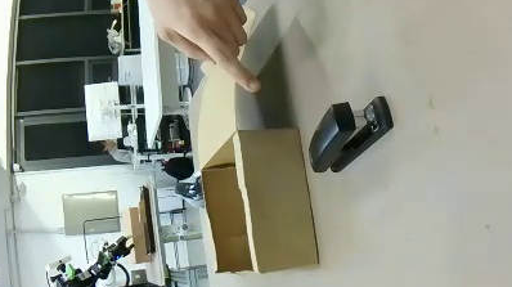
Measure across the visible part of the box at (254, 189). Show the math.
Actual span ≈ 17.6 cm
Edge pixels: (246, 130), (267, 270)
Apparent span = √((267 - 246)² + (270 - 130)²) = 142 px
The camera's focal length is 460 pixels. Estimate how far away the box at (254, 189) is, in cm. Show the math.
Distance = focal length × actual span / apparent span = 460 × 17.6 / 142 = 57.0 cm
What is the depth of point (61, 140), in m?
6.107
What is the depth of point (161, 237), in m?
2.424
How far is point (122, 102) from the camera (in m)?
5.043
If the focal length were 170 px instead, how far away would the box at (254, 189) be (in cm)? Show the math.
Distance = focal length × actual span / apparent span = 170 × 17.6 / 142 = 21.1 cm
